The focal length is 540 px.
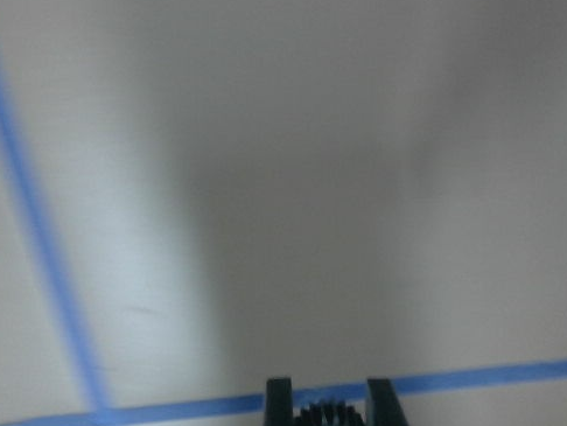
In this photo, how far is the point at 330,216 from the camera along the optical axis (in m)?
0.235

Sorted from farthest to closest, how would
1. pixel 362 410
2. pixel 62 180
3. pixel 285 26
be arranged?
pixel 362 410
pixel 62 180
pixel 285 26

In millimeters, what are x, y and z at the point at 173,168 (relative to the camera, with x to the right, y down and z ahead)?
(-47, -19, 232)

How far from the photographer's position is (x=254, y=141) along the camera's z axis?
0.227 metres

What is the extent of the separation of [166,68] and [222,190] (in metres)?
0.055

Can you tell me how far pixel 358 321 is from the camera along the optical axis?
248 millimetres

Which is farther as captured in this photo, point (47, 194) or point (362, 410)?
point (362, 410)

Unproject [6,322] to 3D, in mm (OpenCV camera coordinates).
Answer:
(-131, 52, 255)

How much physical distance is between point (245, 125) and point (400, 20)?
0.243 ft

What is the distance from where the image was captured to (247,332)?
0.826 ft

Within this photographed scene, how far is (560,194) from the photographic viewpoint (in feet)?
0.749

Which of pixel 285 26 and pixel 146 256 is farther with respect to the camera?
pixel 146 256

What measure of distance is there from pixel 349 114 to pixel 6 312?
0.182 metres

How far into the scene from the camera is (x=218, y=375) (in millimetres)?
259

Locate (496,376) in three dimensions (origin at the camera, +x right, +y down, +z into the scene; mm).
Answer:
(100, 77, 252)

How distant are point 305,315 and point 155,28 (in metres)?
0.139

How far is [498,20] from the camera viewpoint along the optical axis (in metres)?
0.211

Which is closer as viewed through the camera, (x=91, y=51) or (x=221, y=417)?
(x=91, y=51)

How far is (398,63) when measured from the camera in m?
0.217

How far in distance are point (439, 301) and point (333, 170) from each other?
0.077m

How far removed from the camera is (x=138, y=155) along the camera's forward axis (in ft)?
0.758

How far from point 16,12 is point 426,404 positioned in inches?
9.80

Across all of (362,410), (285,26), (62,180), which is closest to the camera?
(285,26)
